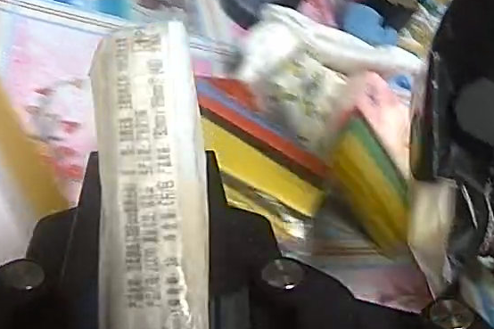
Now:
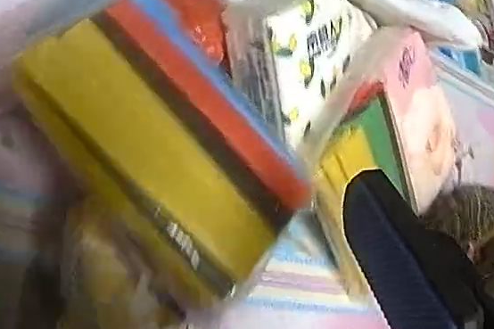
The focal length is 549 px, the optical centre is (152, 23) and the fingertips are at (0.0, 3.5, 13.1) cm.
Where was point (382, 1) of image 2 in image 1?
[345, 57]
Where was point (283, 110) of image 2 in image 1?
[300, 133]
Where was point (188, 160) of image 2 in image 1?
[260, 162]
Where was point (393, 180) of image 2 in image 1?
[385, 165]
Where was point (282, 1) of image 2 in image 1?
[278, 71]
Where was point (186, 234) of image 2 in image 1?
[280, 203]
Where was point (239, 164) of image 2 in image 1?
[290, 162]
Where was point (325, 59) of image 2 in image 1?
[317, 99]
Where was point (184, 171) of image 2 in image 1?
[260, 168]
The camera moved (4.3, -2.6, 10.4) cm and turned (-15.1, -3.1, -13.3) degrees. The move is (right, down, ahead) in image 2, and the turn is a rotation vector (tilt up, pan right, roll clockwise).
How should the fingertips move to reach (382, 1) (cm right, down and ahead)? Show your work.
In image 1: (345, 57)
Lens distortion: too large to triangulate
Estimated depth ≈ 24.4 cm
Right of the camera ≈ 10.9 cm
Down from the camera ≈ -1.0 cm
Offset = (right, down, depth) - fingertips = (10.9, -1.0, 24.4) - (0.0, 3.5, 13.1) = (10.9, -4.5, 11.3) cm
Between the fingers? no
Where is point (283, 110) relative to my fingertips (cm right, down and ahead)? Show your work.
In image 1: (300, 133)
Lens distortion: too large to triangulate
Estimated depth ≈ 18.2 cm
Right of the camera ≈ 4.5 cm
Down from the camera ≈ 3.0 cm
Offset = (right, down, depth) - fingertips = (4.5, 3.0, 18.2) - (0.0, 3.5, 13.1) = (4.5, -0.5, 5.1) cm
Between the fingers? no
